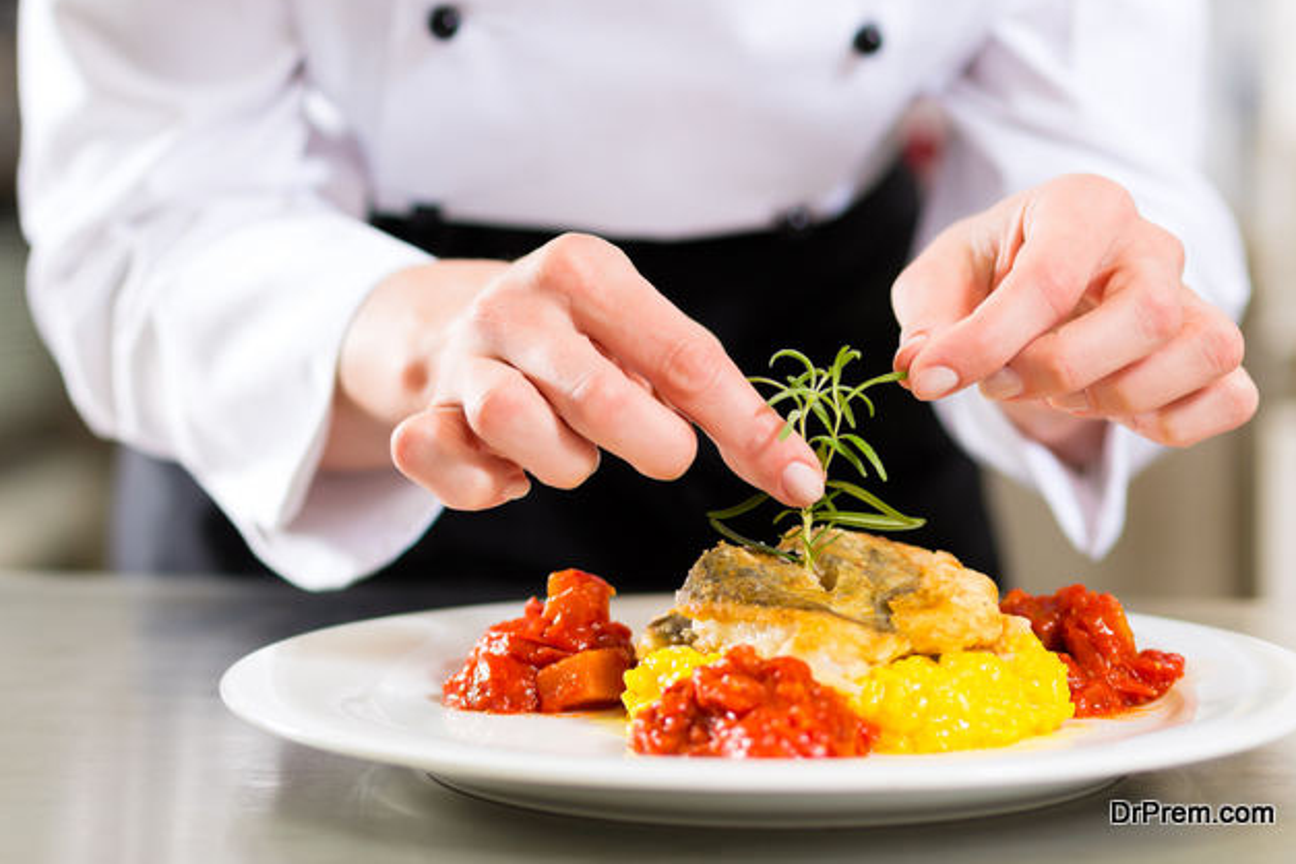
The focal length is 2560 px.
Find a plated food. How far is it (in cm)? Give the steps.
Pixel: (823, 656)
Opposite edges: (470, 656), (1177, 656)
Size in pixels = 1177 - 470 = 707 px
True size: about 17.9 cm
Depth = focal length * true size / size in pixels = 2560 * 17.9 / 707 = 64.8 cm
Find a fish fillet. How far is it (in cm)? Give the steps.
Pixel: (834, 606)
Opposite edges: (648, 627), (999, 606)
Size in pixels = sqrt((999 - 648)^2 + (627 - 606)^2) = 352 px
True size: about 9.0 cm
Depth = focal length * true size / size in pixels = 2560 * 9.0 / 352 = 65.5 cm
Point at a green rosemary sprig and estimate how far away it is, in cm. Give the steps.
Pixel: (827, 447)
Opposite edges: (815, 573), (842, 348)
Size in pixels = sqrt((842 - 815)^2 + (573 - 348)^2) = 227 px
True size: about 6.0 cm
Depth = focal length * true size / size in pixels = 2560 * 6.0 / 227 = 67.7 cm
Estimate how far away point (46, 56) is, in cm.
91.8
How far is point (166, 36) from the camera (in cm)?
90.7
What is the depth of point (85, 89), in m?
0.90
